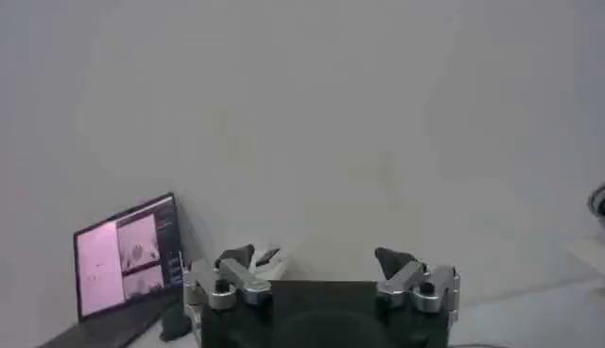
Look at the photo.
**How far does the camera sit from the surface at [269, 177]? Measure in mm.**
750 mm, roughly.

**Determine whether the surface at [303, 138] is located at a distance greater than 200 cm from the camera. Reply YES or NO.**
NO.

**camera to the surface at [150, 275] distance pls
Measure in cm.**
Somewhere near 79.8 cm.

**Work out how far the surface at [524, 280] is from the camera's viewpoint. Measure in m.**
0.612 m from the camera.

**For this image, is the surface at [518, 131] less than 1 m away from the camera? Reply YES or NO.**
YES.

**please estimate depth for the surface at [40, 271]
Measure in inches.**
The depth is 39.9 in.

